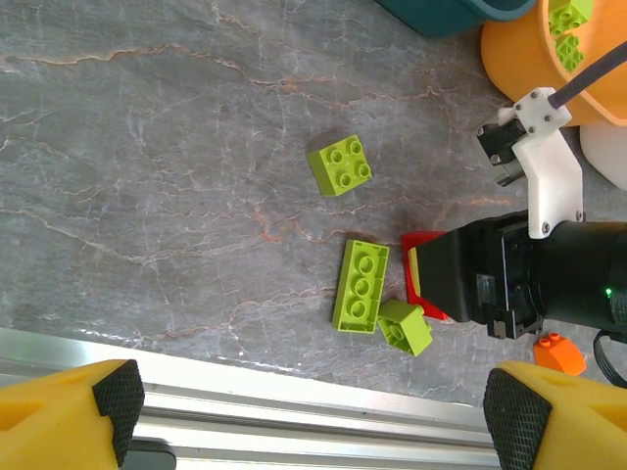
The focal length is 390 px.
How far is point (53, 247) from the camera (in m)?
0.198
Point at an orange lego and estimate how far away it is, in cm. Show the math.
Location: (555, 352)
Edges: (534, 345), (583, 360)
Size in pixels = √((583 − 534)² + (360 − 345)²) = 51 px
Physical size ≈ 4.8 cm
Distance from the camera = focal length × physical size ÷ size in pixels = 390 × 4.8 ÷ 51 = 36.7 cm
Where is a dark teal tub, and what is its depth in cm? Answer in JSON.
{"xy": [436, 19], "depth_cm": 26.6}
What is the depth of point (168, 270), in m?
0.224
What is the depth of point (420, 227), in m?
0.311
